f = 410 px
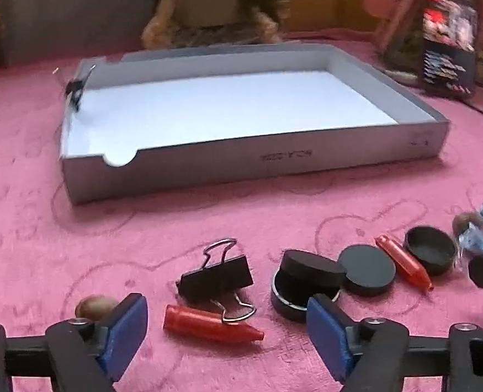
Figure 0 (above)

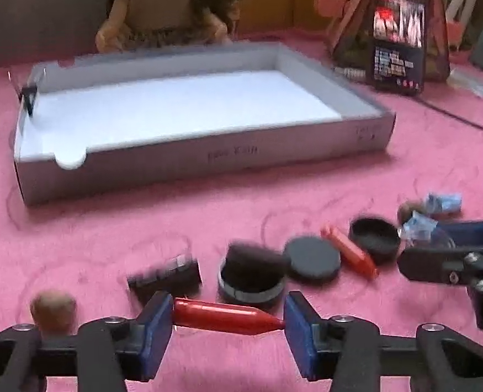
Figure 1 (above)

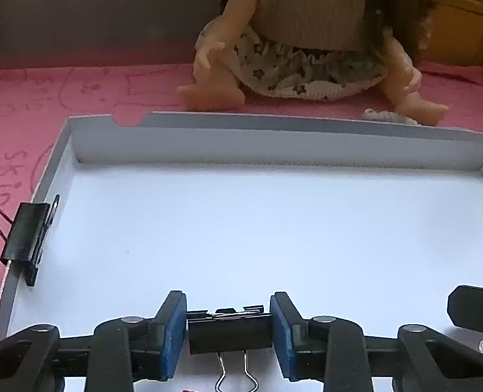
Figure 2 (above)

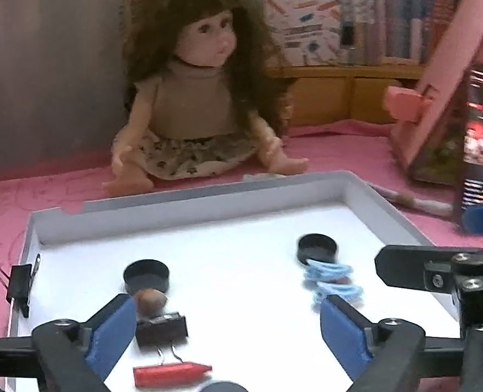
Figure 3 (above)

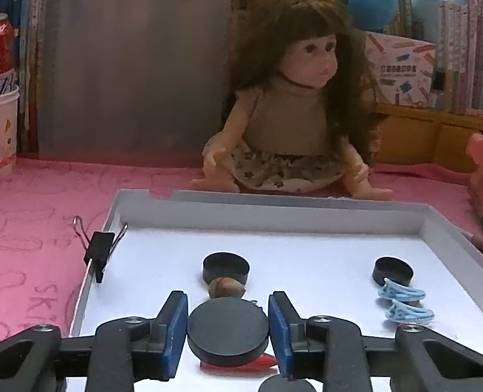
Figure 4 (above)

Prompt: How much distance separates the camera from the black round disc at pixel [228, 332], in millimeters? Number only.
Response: 133

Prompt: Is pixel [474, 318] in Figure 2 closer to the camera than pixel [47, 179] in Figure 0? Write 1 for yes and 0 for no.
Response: 1

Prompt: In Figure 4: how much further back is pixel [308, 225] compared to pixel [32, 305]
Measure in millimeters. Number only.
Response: 128

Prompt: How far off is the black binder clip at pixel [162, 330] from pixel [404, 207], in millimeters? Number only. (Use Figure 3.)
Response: 287

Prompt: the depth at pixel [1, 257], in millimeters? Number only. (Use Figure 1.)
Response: 213

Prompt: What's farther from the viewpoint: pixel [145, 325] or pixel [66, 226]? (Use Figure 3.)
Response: pixel [66, 226]

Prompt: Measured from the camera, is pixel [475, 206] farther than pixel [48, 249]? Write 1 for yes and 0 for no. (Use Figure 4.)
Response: 1

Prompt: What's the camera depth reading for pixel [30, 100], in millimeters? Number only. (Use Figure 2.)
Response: 301

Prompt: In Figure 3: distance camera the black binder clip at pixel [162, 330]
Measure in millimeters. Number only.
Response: 244

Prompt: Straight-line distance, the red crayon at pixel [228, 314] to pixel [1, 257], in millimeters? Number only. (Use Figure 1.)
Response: 150

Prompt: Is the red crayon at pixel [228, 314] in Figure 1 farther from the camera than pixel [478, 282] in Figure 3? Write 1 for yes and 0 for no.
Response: 1

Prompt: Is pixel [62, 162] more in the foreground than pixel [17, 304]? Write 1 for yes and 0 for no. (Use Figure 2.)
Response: 0

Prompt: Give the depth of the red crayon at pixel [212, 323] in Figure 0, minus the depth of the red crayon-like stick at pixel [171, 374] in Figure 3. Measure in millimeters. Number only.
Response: -41

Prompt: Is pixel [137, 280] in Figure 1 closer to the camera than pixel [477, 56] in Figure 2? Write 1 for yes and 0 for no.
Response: 1

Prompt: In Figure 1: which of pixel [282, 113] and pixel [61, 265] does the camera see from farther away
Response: pixel [282, 113]

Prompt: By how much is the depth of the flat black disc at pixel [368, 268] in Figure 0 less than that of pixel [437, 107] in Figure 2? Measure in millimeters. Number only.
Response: 92

